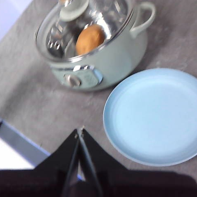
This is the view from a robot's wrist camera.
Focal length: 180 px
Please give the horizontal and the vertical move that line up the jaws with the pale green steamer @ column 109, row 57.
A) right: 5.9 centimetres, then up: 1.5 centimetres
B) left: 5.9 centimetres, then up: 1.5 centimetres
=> A)
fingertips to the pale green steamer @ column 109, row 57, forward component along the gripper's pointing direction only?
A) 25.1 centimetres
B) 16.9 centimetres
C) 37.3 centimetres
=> A)
